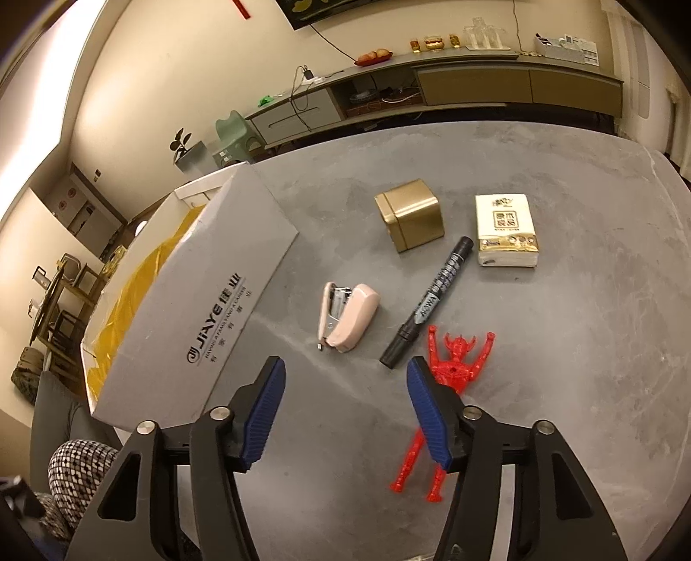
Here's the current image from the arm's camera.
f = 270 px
Q: Is it pixel (515, 335) or pixel (137, 225) that's farther from the camera? Reply in plain English.
A: Of the pair pixel (515, 335) and pixel (137, 225), the one farther out is pixel (137, 225).
Q: what is distance of pixel (151, 401) to the camera
(in centimetres) Reply in plain English.
A: The image puts pixel (151, 401) at a depth of 18.5cm.
Q: Estimate the distance between the camera and pixel (145, 170). (in centimetres) Reply in plain English.
A: In this image, the depth of pixel (145, 170) is roughly 246.4cm.
